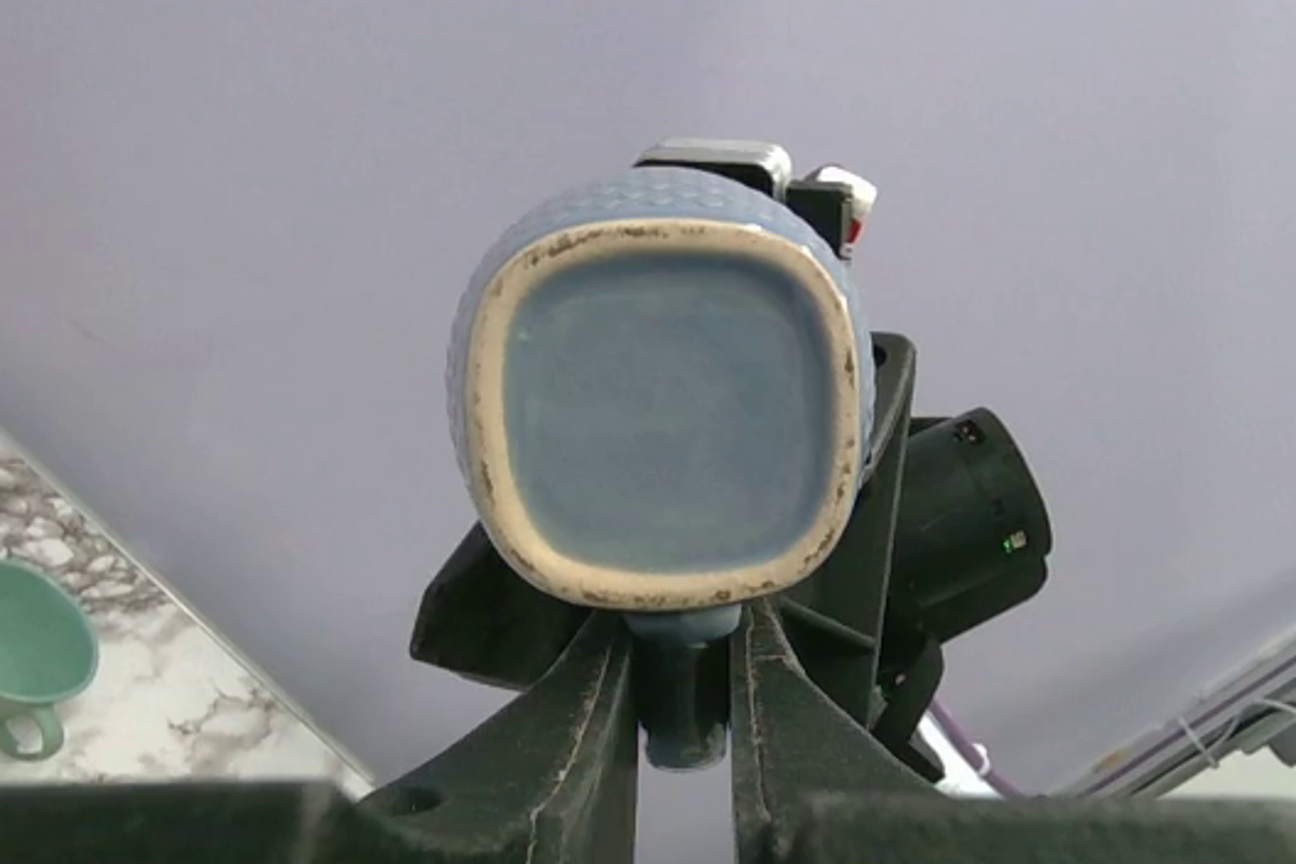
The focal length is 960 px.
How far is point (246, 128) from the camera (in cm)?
65.1
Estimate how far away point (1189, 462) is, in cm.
69.9
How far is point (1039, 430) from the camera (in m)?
0.693
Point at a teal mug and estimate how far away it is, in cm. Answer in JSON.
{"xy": [18, 641], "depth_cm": 55.5}
